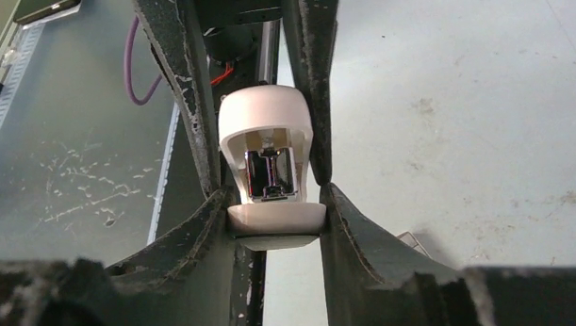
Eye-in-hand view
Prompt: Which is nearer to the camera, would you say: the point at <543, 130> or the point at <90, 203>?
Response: Of the point at <543, 130> and the point at <90, 203>, the camera is closer to the point at <543, 130>.

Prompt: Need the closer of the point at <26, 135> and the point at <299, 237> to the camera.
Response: Of the point at <26, 135> and the point at <299, 237>, nearest the camera position is the point at <299, 237>.

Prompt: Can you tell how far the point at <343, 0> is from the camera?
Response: In this image, the depth of the point at <343, 0> is roughly 51.8 cm.

